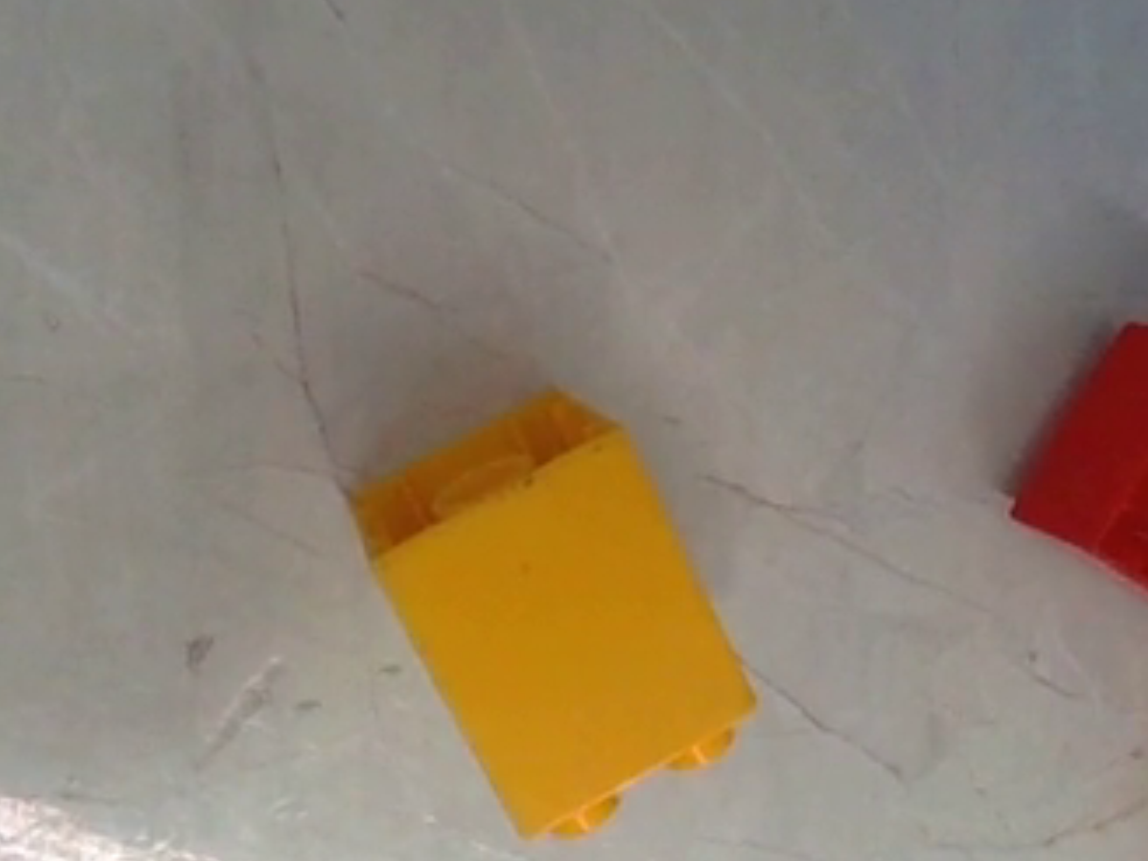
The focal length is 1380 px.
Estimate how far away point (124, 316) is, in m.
0.169
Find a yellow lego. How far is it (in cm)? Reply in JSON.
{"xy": [558, 610], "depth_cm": 15.2}
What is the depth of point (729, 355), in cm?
18.3
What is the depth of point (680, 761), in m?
0.164
